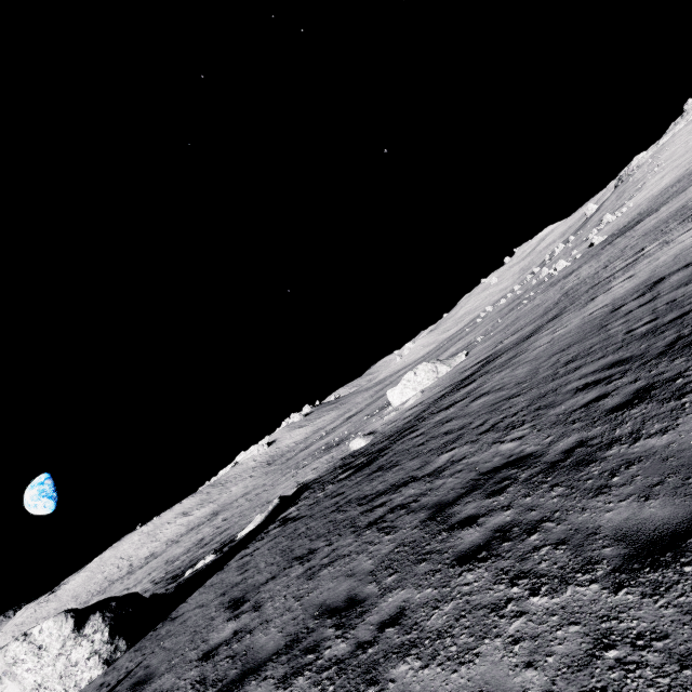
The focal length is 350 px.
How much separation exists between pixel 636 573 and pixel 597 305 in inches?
709

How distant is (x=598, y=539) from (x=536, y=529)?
87cm

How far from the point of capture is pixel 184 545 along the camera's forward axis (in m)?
44.0

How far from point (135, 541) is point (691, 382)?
9125 centimetres

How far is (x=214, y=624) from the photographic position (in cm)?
826

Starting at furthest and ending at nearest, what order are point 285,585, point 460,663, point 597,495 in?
point 285,585
point 597,495
point 460,663

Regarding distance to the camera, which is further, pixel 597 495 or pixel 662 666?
pixel 597 495

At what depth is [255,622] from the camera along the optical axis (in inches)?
272

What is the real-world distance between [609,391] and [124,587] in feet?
190

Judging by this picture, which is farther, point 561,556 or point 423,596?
point 423,596

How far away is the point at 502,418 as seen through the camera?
33.5 ft

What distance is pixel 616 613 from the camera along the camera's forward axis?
2.79 meters

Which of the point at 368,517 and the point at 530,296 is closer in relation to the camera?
the point at 368,517

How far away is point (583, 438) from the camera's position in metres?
6.12

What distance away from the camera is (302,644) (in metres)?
5.09

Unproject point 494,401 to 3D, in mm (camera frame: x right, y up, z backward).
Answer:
(5536, -2073, -12883)

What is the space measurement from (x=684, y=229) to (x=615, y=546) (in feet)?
81.6

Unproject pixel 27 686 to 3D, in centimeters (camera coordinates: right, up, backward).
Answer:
(-884, -944, -960)

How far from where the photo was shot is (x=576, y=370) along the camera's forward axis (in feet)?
33.3

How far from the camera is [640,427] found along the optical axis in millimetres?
5305

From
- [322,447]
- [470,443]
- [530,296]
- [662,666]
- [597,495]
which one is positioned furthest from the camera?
[530,296]

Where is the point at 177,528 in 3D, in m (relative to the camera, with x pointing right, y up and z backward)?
(-31.34, -33.96, -64.50)

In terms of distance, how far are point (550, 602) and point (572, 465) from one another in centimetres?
282
